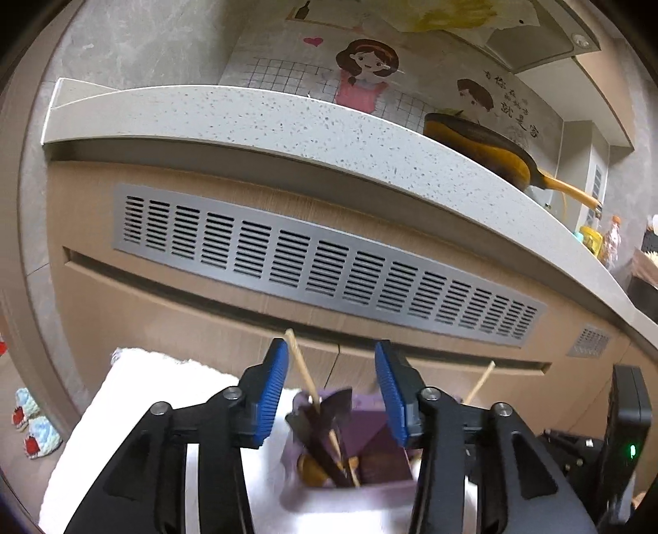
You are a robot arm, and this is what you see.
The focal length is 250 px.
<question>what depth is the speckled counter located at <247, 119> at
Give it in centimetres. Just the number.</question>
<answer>16.8</answer>
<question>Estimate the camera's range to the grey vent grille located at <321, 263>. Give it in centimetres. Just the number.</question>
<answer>24.3</answer>
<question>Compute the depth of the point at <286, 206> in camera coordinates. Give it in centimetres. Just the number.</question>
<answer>22.2</answer>
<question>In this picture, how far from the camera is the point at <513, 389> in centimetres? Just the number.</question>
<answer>34.4</answer>
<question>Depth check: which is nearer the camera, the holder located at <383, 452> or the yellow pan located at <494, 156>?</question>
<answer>holder</answer>
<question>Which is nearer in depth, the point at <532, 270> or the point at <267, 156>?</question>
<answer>point at <267, 156></answer>
